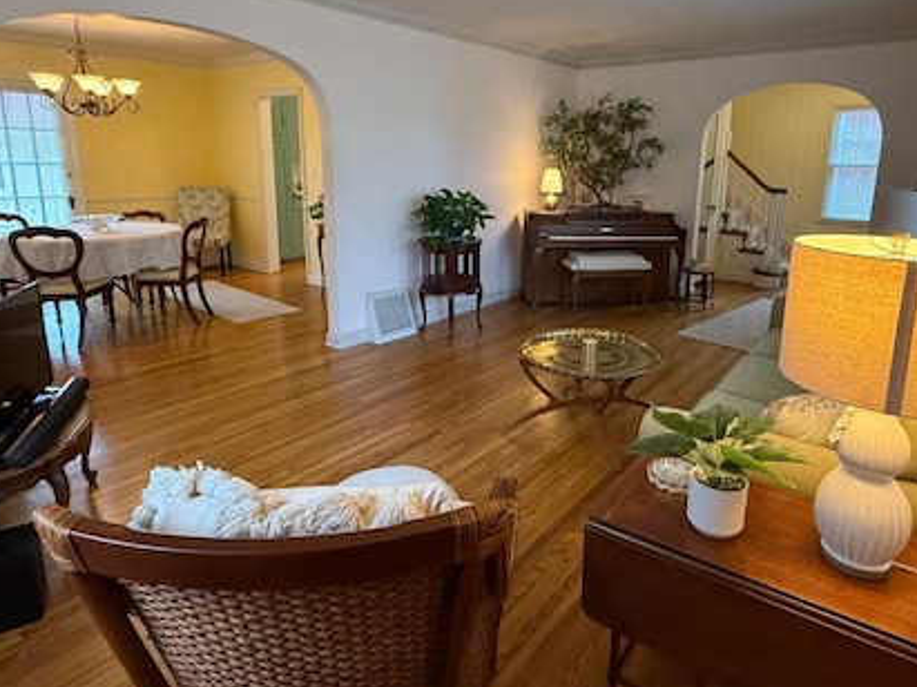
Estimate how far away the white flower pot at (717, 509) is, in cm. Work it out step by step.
Opposite edges: (686, 508), (747, 508)
Physical span ~ 14.3 cm
Span in the image = 747 - 686 = 61 px
Focal length ~ 570 px
Depth = focal length * physical span / span in the image = 570 * 14.3 / 61 = 133.6 cm
